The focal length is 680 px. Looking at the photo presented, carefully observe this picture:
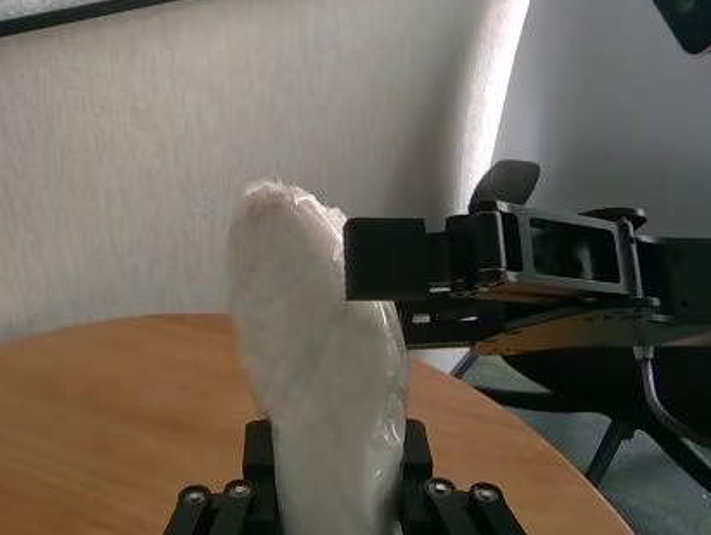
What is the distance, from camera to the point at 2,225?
53.5 centimetres

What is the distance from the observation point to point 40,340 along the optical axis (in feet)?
1.78

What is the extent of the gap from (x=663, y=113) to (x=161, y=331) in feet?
3.02

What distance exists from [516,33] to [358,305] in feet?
4.38

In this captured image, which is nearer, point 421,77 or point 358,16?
point 358,16

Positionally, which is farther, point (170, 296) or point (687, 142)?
point (687, 142)

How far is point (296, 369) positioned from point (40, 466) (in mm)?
342

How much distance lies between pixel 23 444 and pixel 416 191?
2.824 ft

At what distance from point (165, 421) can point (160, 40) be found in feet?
1.18

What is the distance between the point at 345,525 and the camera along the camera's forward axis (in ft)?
0.49

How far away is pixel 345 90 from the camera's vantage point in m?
0.91

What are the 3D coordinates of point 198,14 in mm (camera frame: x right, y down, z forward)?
(-154, -248, 647)

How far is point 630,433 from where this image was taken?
1.33 m

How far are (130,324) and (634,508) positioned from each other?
120.4cm

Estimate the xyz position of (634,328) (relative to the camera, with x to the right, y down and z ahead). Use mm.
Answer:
(79, 17, 201)

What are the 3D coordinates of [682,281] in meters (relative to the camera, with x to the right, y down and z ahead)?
(0.088, 0.004, 0.193)

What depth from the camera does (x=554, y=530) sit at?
1.319ft

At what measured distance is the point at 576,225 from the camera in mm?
164

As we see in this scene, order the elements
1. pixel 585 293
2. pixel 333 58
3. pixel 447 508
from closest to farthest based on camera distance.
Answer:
pixel 447 508 → pixel 585 293 → pixel 333 58

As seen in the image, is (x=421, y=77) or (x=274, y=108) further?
(x=421, y=77)

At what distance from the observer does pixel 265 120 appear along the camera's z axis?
0.79 m

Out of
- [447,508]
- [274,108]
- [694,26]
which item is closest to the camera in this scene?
[447,508]

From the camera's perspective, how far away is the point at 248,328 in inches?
6.94
